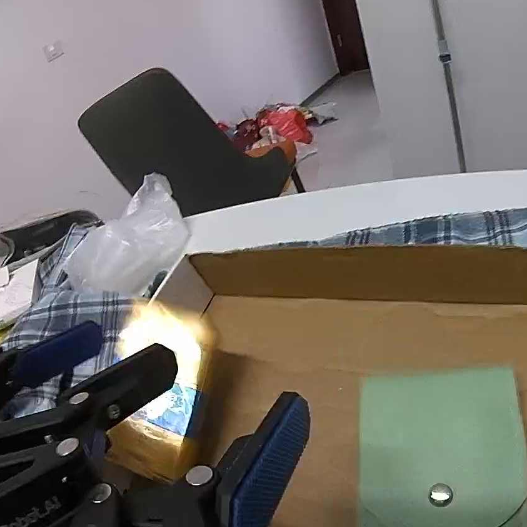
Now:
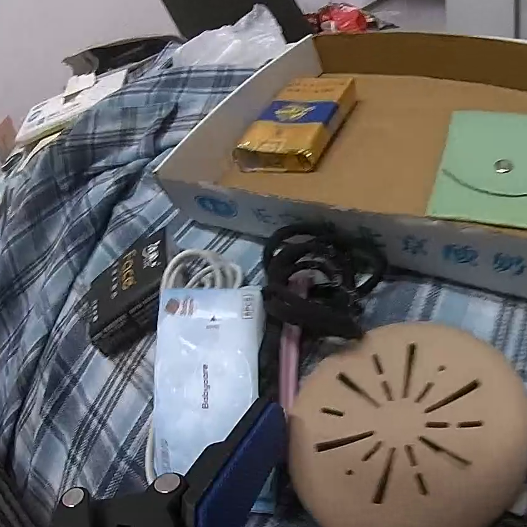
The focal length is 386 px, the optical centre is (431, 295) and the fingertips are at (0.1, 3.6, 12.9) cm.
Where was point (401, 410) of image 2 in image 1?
out of view
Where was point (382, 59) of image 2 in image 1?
[278, 279]
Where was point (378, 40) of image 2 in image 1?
[269, 258]
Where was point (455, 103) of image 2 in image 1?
[371, 354]
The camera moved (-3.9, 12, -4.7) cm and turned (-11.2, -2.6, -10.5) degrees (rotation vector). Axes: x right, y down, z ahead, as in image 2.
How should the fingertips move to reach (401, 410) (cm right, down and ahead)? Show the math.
In image 1: out of view, so can't triangulate
Depth ≈ 11.3 cm
Right of the camera = (x - centre x) * depth / focal length = (401 - 431) * 11.3 / 386 = -0.9 cm
Down from the camera = (y - centre y) * depth / focal length = (410 - 295) * 11.3 / 386 = 3.4 cm
Offset = (right, down, depth) - fingertips = (-0.9, 3.4, 11.3) - (0.1, 3.6, 12.9) = (-1.0, -0.2, -1.6) cm
Between the fingers? yes
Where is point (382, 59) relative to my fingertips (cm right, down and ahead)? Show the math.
In image 1: (278, 279)
Lens distortion: too large to triangulate
Depth ≈ 26.2 cm
Right of the camera ≈ -3.8 cm
Down from the camera ≈ -18.7 cm
Offset = (right, down, depth) - fingertips = (-3.8, -18.7, 26.2) - (0.1, 3.6, 12.9) = (-3.9, -22.3, 13.3) cm
Between the fingers? no
